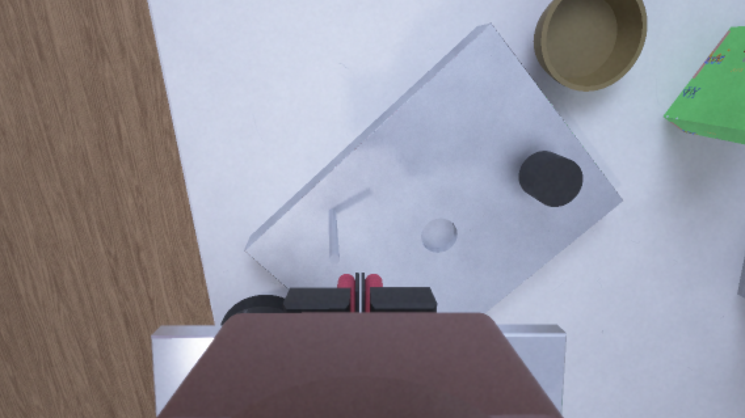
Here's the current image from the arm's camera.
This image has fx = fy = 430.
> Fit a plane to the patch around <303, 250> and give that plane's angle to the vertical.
90 degrees.
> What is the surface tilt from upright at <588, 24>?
90 degrees.
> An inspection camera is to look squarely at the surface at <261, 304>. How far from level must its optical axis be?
1 degree.
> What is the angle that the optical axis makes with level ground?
70 degrees.
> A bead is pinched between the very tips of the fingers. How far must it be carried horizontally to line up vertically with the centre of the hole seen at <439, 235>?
6.3 cm.
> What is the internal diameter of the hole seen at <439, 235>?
2.3 cm.
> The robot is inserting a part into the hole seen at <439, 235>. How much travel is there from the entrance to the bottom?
0.7 cm.
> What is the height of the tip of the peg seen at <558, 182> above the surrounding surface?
2.0 cm.
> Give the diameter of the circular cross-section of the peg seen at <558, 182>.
2.9 cm.
